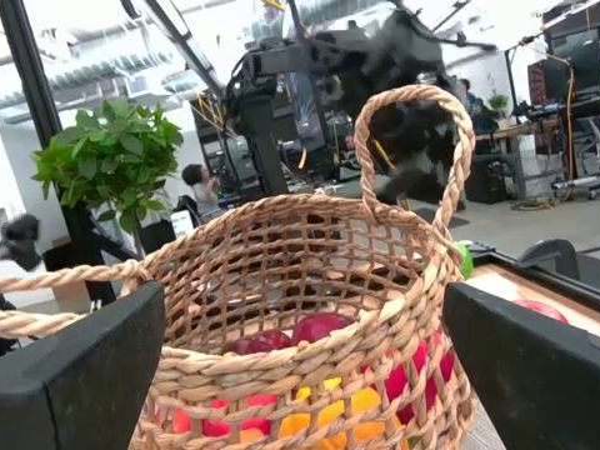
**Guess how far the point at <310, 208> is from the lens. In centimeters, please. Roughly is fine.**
As far as I can tell, the point at <310, 208> is 44 cm from the camera.

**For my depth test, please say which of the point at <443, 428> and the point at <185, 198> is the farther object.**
Measured from the camera, the farther of the point at <443, 428> and the point at <185, 198> is the point at <185, 198>.

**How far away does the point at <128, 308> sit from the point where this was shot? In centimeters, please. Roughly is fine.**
The camera's distance to the point at <128, 308> comes out to 8 cm.

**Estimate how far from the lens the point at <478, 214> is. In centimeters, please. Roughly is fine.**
Relative to the camera, the point at <478, 214> sits at a depth of 439 cm.

